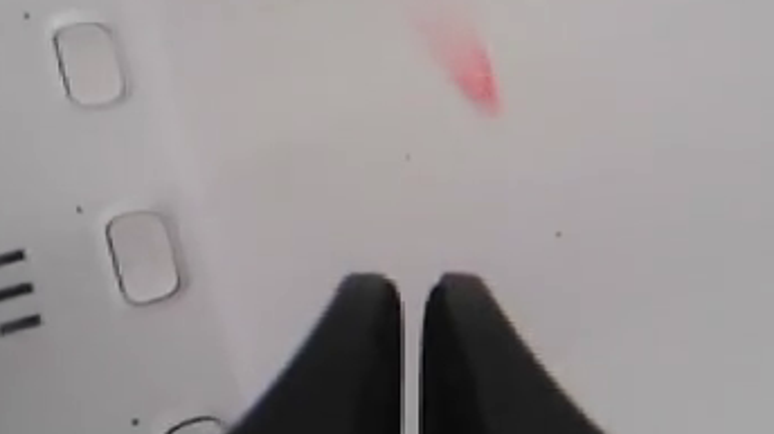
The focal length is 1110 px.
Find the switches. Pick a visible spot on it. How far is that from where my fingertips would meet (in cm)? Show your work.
Where the fingertips would meet: pixel (412, 409), depth ≈ 12.0 cm
Switches: pixel (88, 59), depth ≈ 23.0 cm
Forward = object depth - fingertip depth = 23.0 - 12.0 = 11.0 cm
Right of the fingertips ≈ -6.6 cm
Down from the fingertips ≈ -4.2 cm
Total distance = sqrt(forward^2 + right^2 + down^2) = sqrt(11.0^2 + (-6.6)^2 + (-4.2)^2) = 13.5 cm
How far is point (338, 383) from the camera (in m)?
0.091
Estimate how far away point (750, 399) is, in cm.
29.0
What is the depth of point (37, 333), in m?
0.209
